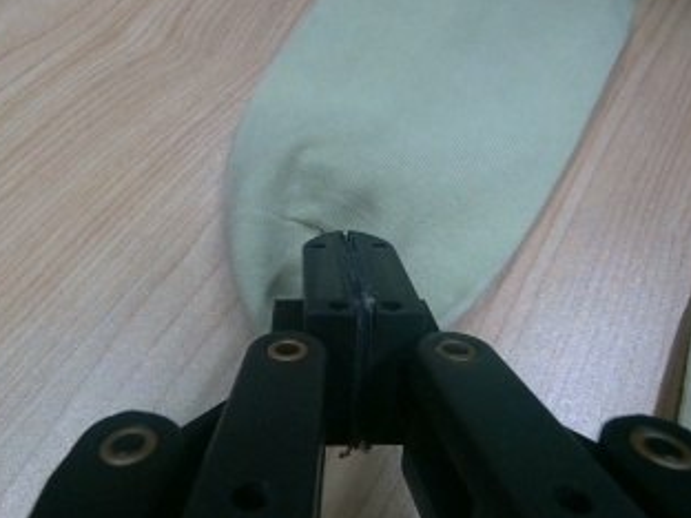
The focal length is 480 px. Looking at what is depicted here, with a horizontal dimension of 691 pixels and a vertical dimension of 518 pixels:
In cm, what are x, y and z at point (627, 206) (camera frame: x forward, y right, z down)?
(12.7, 7.0, -1.3)

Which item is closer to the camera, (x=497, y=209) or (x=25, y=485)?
(x=25, y=485)

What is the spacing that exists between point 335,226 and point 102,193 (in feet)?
0.216

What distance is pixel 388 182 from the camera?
109mm

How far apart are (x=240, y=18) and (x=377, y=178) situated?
83mm

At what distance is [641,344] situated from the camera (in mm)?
113

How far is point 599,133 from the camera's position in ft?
0.447

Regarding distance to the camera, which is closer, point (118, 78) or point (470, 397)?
point (470, 397)

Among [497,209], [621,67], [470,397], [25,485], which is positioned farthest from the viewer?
[621,67]

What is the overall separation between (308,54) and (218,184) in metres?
0.047

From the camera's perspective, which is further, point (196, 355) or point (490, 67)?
point (490, 67)

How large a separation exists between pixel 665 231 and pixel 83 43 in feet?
0.570

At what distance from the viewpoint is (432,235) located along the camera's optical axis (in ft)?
0.346

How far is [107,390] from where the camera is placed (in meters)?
0.103

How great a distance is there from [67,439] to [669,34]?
0.196m

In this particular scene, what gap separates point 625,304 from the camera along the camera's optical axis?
4.60 inches

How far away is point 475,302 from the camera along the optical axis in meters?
0.112

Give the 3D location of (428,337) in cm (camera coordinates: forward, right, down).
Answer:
(7.5, 1.2, 1.2)

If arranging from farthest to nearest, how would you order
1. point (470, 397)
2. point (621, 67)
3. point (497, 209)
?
point (621, 67)
point (497, 209)
point (470, 397)

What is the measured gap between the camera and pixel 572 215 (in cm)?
12.6

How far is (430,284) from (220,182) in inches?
2.43

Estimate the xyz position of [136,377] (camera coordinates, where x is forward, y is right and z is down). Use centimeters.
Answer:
(10.4, -4.7, 2.7)

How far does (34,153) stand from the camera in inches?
5.00
